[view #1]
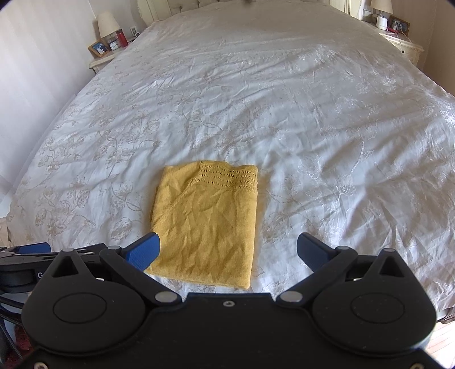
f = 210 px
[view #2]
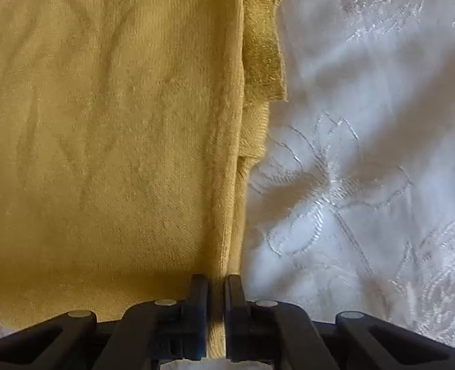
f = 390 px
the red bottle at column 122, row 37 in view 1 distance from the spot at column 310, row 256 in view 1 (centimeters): 197.9
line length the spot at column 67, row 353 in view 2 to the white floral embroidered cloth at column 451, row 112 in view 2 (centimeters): 16.8
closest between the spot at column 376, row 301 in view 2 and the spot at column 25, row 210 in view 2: spot at column 376, row 301 in view 2
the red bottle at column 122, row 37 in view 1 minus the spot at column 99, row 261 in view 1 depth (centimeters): 119.8
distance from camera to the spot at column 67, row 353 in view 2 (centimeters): 7.0
